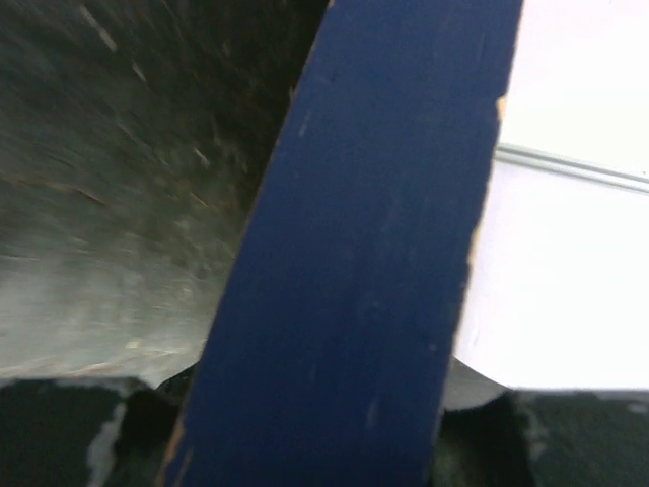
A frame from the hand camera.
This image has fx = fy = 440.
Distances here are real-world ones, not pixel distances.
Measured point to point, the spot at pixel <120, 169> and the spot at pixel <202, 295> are 7.9 cm apart.
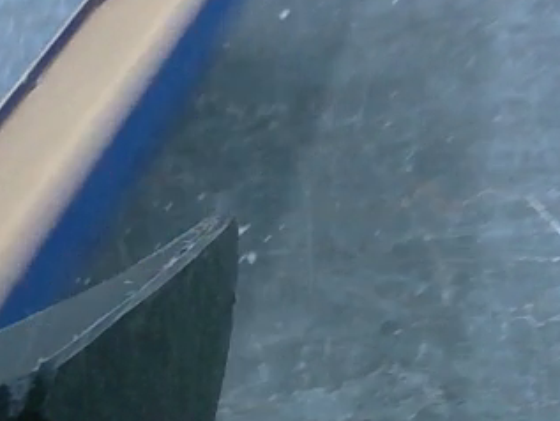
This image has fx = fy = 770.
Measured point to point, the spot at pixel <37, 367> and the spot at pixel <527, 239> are 45.8 cm apart.
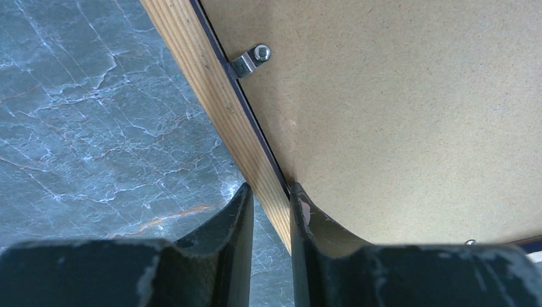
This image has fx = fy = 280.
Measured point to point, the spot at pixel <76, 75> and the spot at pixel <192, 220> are 10.2 cm apart.
